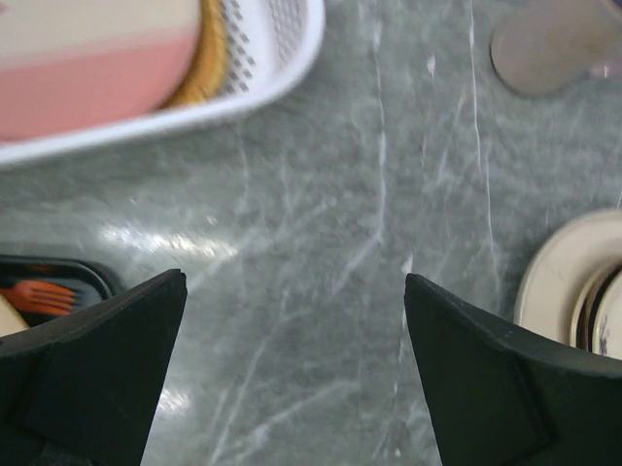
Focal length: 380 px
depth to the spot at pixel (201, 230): 31 centimeters.
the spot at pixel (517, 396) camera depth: 7 centimeters.
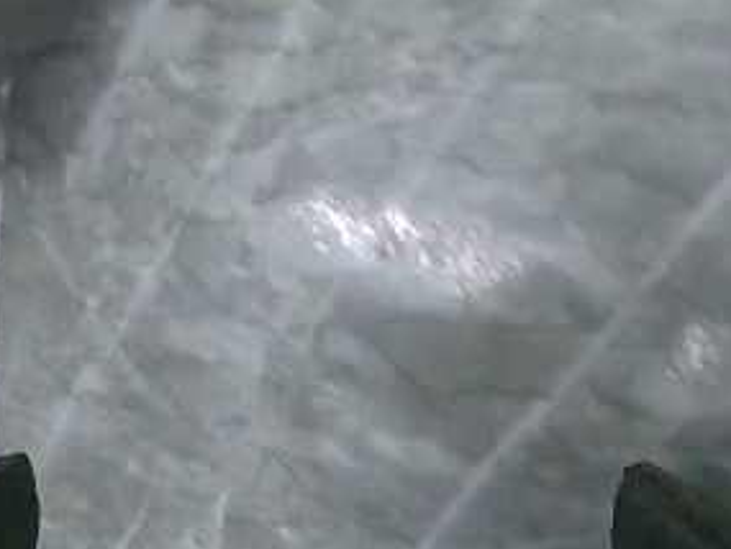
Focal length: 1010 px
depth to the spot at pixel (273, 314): 19 centimeters.
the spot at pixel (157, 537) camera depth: 22 centimeters.
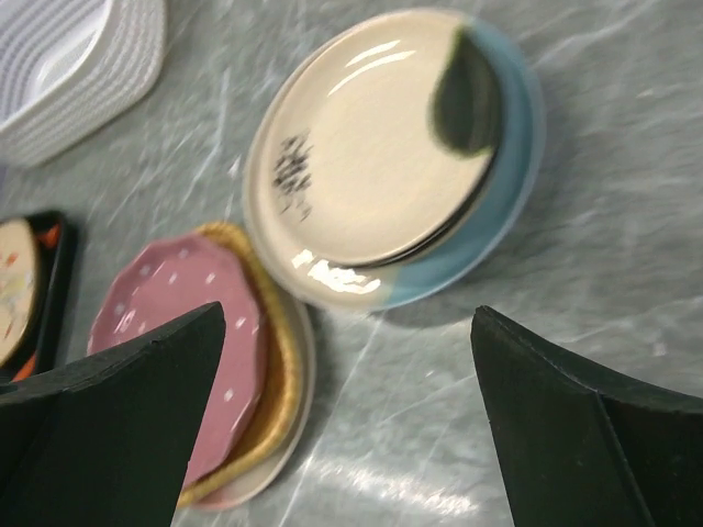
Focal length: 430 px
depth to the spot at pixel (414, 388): 29 centimeters.
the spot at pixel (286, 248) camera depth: 30 centimeters.
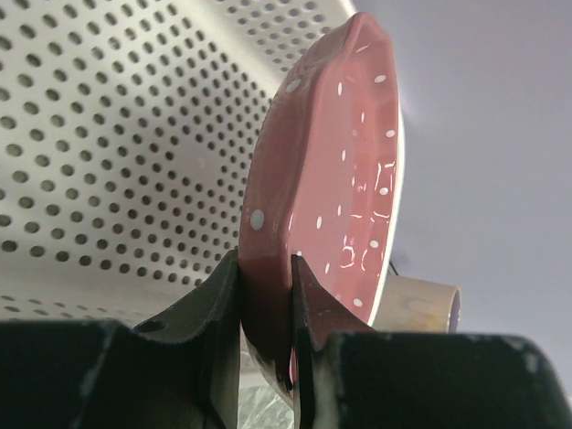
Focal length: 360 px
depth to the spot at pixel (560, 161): 29 centimeters.
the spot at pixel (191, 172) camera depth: 24 centimeters.
